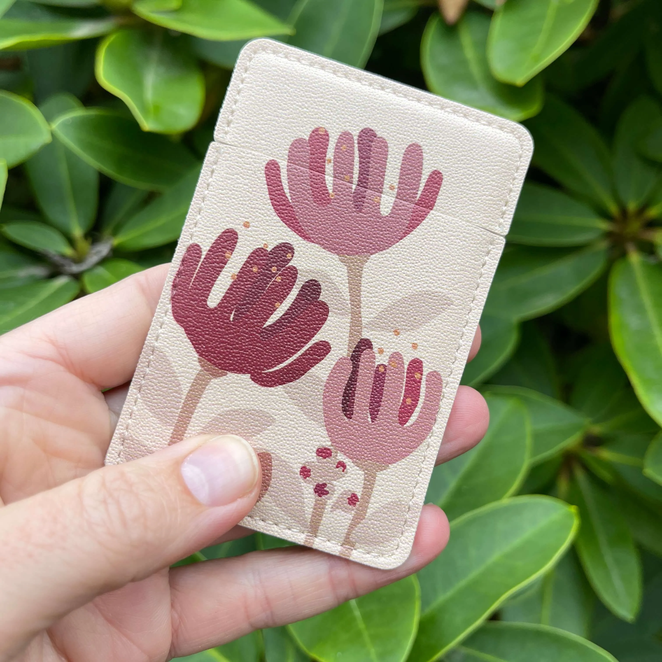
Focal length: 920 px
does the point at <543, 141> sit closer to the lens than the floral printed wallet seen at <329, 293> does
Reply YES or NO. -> NO
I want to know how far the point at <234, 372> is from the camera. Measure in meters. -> 0.191 meters
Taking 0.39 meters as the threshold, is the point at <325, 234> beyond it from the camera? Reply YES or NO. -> NO
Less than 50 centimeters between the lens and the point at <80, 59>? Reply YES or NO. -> YES
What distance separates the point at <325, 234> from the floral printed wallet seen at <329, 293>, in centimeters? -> 1.2 centimeters
